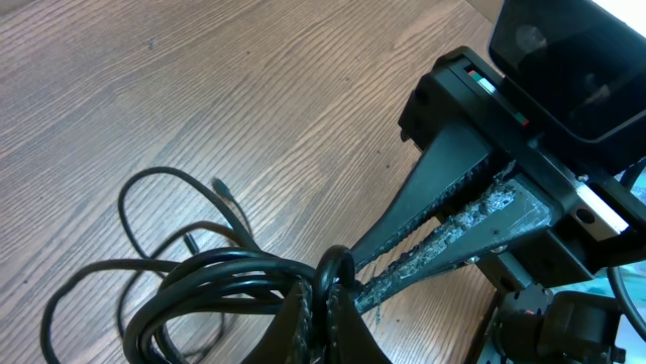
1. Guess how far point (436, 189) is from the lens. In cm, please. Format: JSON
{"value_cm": 11.7}
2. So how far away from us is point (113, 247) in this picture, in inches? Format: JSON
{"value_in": 14.2}
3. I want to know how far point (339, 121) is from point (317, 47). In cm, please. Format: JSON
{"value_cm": 13.9}
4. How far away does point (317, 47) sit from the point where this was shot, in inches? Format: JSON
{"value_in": 21.1}
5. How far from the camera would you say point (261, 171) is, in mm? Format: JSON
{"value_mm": 439}
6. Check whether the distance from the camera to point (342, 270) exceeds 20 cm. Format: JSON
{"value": false}
